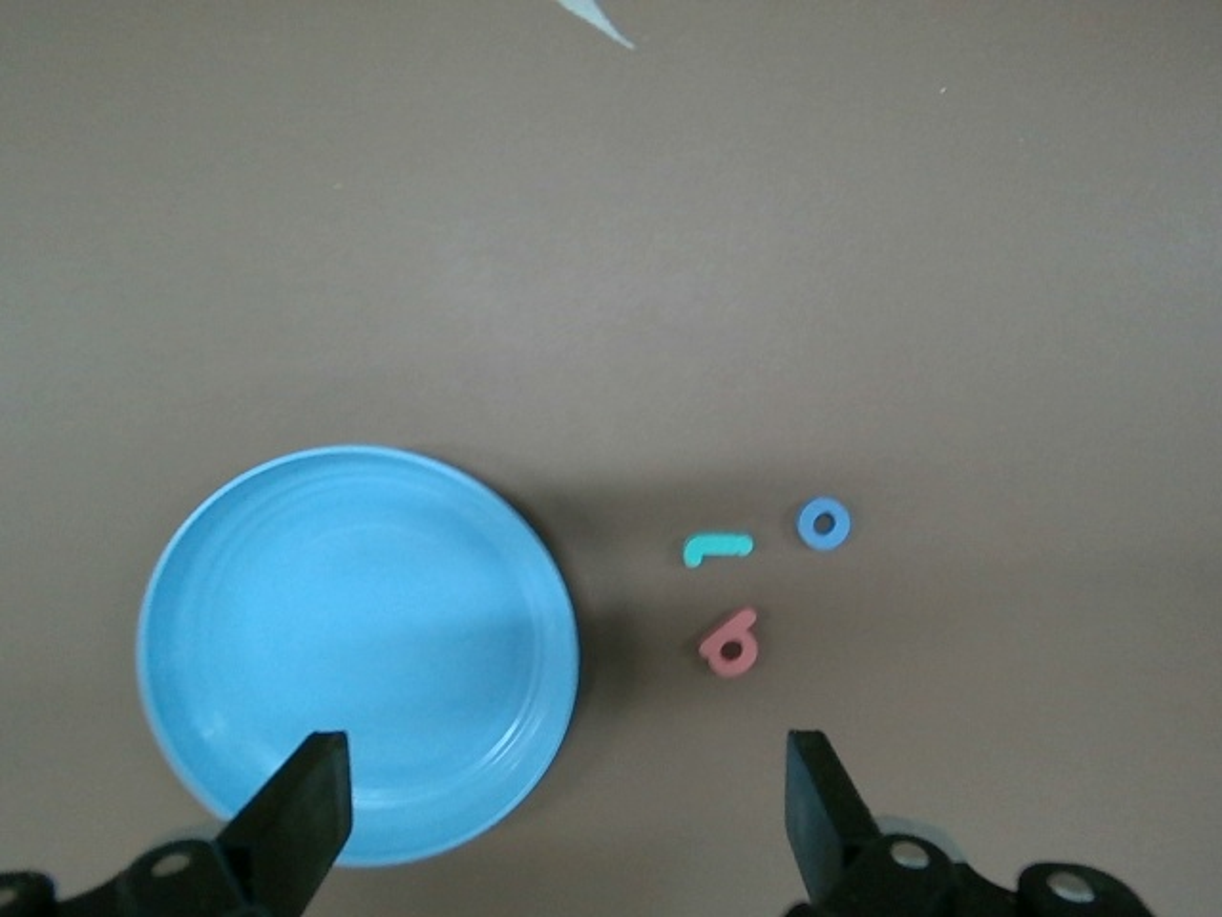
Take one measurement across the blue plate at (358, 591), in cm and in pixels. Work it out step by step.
Actual size ≈ 19.6 cm
Edge pixels: (156, 571), (563, 729)
Size in pixels = √((563 − 156)² + (729 − 571)²) = 437 px
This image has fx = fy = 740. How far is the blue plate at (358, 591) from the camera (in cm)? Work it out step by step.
Depth = focal length × actual size / size in pixels = 740 × 19.6 / 437 = 33.2 cm
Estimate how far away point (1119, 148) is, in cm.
34.5
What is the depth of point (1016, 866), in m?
0.383
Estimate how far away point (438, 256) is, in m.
0.341
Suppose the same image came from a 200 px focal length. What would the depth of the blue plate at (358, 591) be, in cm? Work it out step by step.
Depth = focal length × actual size / size in pixels = 200 × 19.6 / 437 = 9.0 cm
